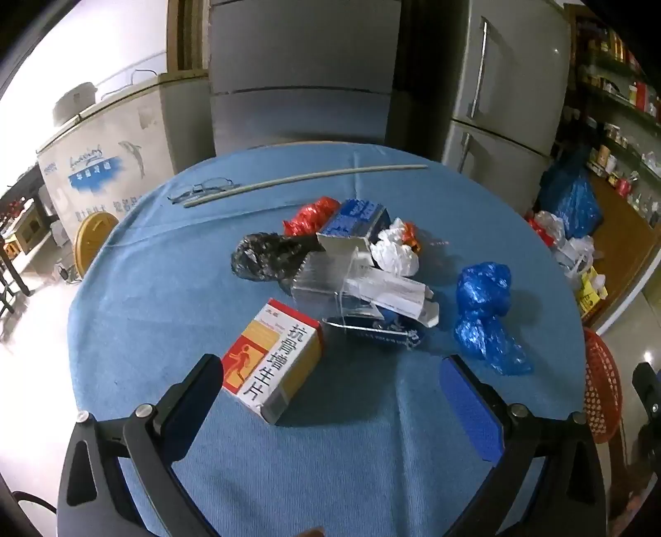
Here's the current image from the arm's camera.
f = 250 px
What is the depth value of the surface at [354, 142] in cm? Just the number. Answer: 74.9
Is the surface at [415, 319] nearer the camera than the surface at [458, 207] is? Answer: yes
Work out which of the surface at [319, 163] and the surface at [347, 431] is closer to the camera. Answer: surface at [347, 431]
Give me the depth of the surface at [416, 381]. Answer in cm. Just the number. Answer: 21.0
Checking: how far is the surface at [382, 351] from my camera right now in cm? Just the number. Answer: 23.2
